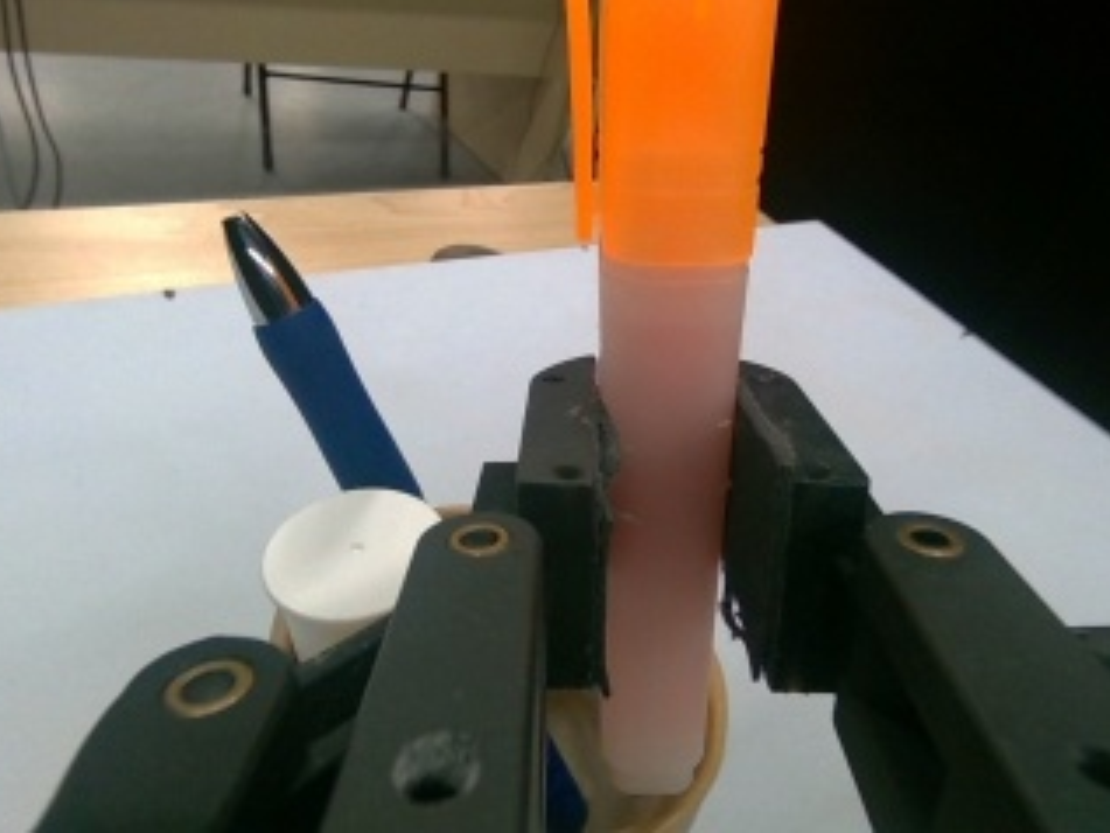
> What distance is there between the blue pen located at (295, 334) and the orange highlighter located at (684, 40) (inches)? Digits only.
2.8
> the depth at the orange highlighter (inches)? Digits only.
3.0
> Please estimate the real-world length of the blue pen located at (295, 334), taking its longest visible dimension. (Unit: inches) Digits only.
1.9
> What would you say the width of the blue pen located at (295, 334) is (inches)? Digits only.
0.4
